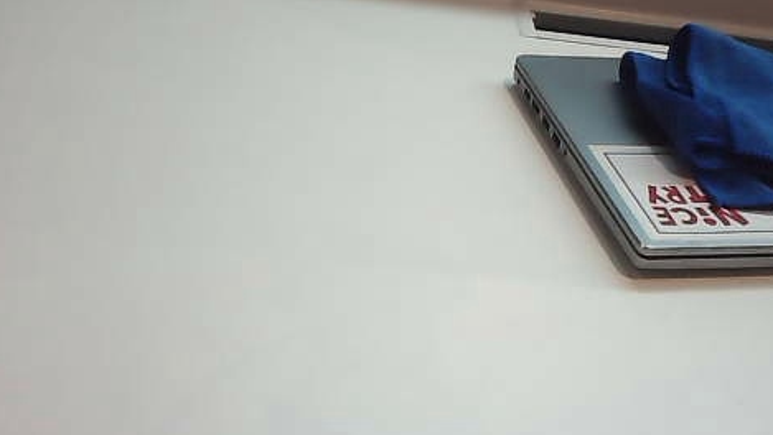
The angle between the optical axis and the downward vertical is 56 degrees.
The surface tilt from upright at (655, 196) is 89 degrees.
